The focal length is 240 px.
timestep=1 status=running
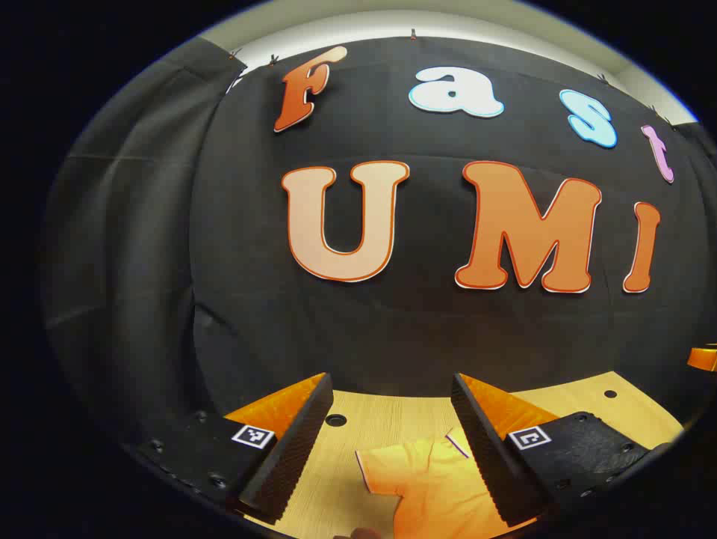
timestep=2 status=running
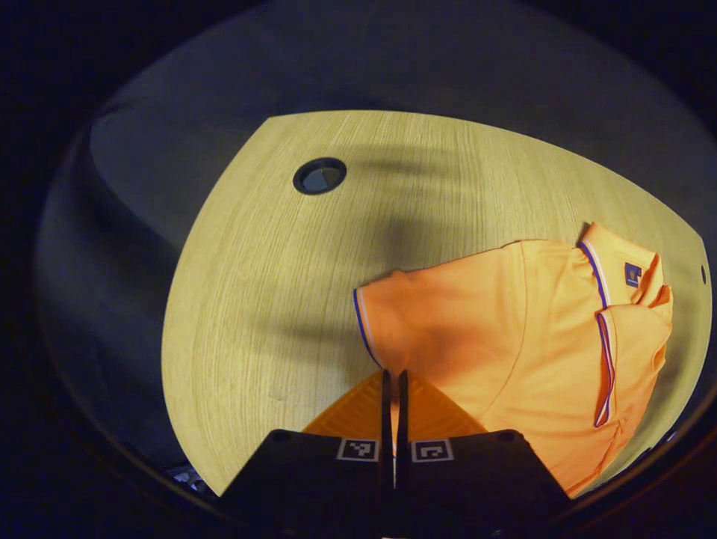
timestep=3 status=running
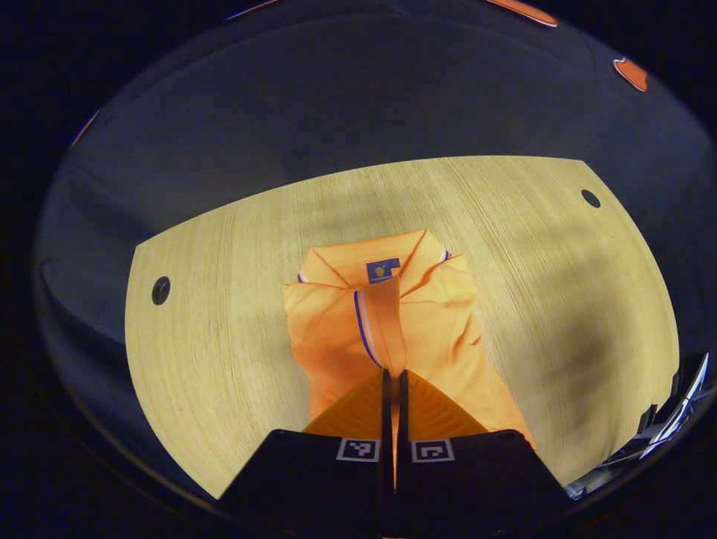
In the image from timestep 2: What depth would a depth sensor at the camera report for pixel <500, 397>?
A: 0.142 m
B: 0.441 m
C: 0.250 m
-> A
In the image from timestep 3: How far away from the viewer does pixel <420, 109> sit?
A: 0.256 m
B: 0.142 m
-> A
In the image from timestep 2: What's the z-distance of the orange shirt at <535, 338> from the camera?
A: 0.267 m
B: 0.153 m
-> B
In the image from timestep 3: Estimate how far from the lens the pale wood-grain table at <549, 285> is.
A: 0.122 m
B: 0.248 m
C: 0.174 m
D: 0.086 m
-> B
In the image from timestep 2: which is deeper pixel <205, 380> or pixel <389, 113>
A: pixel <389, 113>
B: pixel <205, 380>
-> A
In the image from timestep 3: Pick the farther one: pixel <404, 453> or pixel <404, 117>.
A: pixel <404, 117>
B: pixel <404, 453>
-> A
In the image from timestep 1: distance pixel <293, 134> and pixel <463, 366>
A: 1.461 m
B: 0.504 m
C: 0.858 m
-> C
